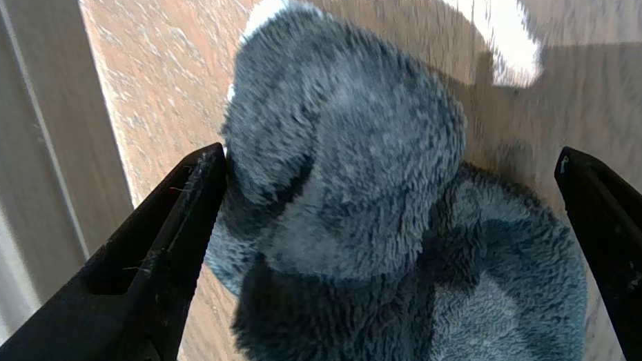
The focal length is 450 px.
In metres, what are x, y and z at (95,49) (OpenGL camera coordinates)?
(-0.095, 0.055, -0.198)

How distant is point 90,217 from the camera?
21.8cm

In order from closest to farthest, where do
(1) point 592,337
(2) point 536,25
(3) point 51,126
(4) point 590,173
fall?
(4) point 590,173 → (2) point 536,25 → (1) point 592,337 → (3) point 51,126

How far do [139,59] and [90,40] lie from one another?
2.6cm

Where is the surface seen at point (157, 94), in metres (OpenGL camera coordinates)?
(-0.068, 0.036, -0.194)

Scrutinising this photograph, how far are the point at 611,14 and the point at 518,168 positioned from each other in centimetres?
5.0

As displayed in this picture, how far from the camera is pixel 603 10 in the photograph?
11.4 cm

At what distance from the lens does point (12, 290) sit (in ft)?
0.65

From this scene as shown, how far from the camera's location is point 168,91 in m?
0.19

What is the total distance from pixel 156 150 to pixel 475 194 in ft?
0.47

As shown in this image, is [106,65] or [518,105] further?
[106,65]

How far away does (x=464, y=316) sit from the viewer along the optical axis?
0.418ft

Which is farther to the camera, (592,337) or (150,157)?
(150,157)

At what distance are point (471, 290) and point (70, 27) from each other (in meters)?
0.19

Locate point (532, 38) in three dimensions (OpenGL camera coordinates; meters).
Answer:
(0.060, 0.041, -0.125)

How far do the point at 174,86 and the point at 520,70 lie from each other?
13.2 centimetres

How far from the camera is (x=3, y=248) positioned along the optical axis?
19.1 cm

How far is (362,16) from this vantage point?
0.470ft

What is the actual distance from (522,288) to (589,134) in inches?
1.97

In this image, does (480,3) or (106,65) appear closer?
(480,3)

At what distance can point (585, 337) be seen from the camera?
15.5 centimetres

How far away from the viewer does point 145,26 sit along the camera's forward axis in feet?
0.60

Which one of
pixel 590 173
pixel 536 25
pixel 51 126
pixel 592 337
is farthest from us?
pixel 51 126
